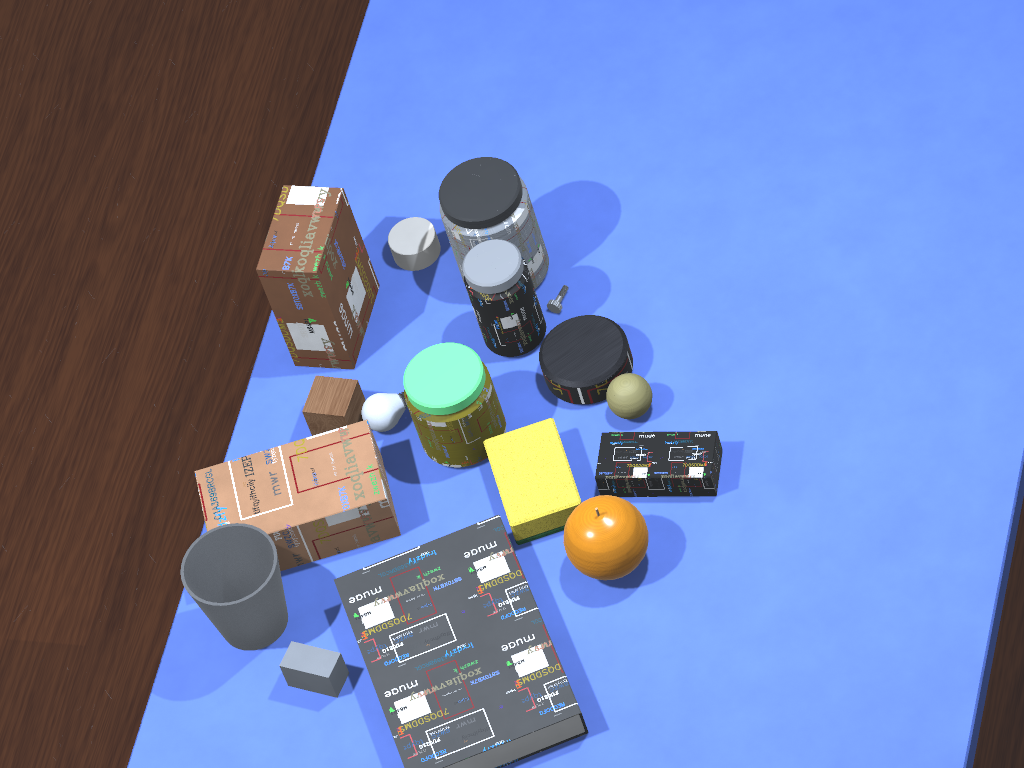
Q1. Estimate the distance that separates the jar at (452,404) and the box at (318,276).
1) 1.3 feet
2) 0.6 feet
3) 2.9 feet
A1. 2)

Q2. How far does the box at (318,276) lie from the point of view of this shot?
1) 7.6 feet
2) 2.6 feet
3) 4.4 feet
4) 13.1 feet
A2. 4)

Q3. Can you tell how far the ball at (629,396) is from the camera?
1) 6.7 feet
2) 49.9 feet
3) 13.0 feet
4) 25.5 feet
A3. 3)

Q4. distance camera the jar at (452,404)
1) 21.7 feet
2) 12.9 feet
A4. 2)

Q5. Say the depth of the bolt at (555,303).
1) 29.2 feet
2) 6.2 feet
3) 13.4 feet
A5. 3)

